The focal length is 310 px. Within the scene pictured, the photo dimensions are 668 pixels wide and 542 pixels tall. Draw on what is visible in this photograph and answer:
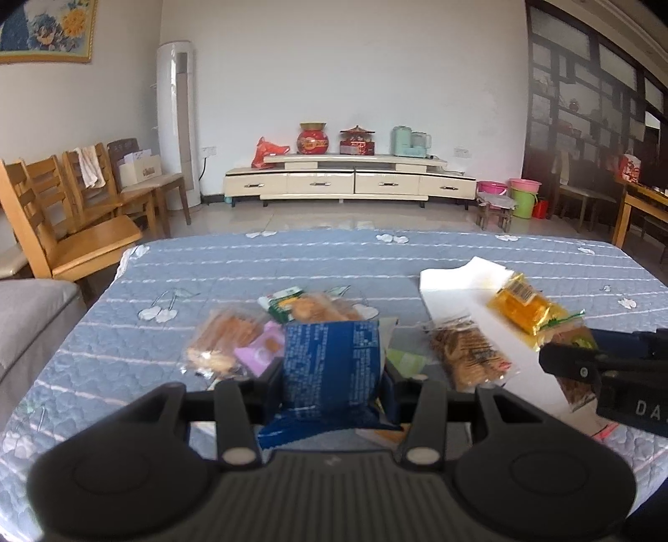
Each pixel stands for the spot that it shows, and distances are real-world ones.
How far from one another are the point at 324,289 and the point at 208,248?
28.0 cm

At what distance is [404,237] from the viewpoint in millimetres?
618

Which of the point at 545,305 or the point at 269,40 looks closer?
the point at 545,305

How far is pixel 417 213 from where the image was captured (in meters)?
2.526

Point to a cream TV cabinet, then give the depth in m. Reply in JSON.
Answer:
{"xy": [351, 179], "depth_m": 2.532}

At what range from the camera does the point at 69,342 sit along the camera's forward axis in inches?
12.47

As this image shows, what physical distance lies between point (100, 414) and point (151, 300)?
0.219m

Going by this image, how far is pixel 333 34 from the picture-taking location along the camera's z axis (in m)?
2.050

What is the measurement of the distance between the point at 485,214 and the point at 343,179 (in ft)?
3.919

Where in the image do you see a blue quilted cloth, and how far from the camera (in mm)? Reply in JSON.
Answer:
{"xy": [251, 267], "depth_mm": 505}

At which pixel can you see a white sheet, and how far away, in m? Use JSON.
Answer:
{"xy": [459, 284], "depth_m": 0.442}

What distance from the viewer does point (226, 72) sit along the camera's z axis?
7.180 feet

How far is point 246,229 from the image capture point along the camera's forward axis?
216.7cm

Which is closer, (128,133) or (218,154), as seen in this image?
(128,133)

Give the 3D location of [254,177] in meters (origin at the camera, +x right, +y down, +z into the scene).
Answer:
(-0.691, -1.024, 2.530)

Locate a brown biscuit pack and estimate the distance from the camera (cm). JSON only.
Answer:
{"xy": [470, 355], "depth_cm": 28.0}

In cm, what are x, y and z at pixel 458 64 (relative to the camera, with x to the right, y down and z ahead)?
(115.4, -214.8, 215.3)

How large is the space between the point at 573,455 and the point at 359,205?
108.96 inches

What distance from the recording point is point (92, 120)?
4.647 ft

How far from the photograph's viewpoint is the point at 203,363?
10.98 inches

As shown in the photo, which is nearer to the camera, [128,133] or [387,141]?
[128,133]

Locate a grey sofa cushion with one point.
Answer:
(29, 317)

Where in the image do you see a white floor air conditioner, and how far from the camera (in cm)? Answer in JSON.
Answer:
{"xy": [178, 121], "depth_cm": 212.4}
